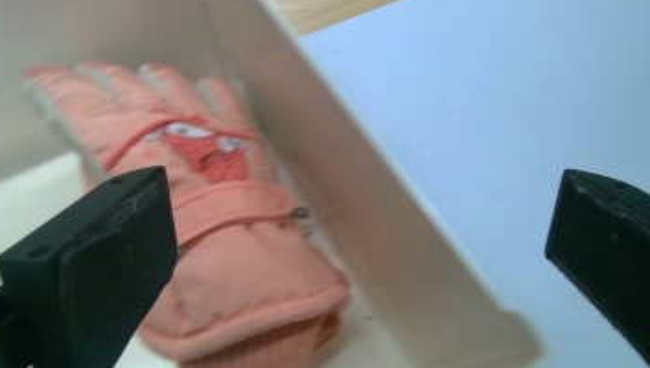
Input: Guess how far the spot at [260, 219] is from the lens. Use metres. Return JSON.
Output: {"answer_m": 0.195}
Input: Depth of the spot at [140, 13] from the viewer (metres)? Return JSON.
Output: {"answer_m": 0.270}
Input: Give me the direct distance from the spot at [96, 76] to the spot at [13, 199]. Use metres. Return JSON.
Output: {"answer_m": 0.119}
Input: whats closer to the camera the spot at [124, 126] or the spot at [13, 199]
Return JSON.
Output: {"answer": "spot at [124, 126]"}
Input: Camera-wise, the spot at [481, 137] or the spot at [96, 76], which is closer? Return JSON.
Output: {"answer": "spot at [96, 76]"}
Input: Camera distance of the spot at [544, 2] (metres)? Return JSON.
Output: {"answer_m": 0.399}
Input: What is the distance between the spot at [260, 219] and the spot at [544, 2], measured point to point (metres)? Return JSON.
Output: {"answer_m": 0.381}
